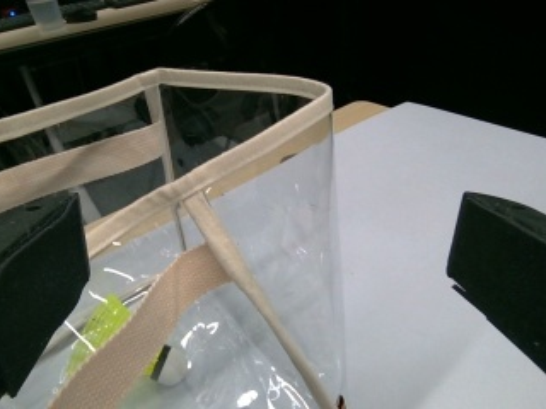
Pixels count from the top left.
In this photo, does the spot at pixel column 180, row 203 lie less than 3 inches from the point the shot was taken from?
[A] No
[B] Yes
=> [A]
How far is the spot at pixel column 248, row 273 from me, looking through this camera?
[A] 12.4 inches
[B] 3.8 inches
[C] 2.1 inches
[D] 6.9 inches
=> [D]
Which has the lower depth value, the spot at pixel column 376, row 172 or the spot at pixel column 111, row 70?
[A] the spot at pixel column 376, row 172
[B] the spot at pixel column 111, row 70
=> [A]
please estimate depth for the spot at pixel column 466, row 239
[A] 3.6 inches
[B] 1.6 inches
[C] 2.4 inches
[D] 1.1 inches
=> [A]
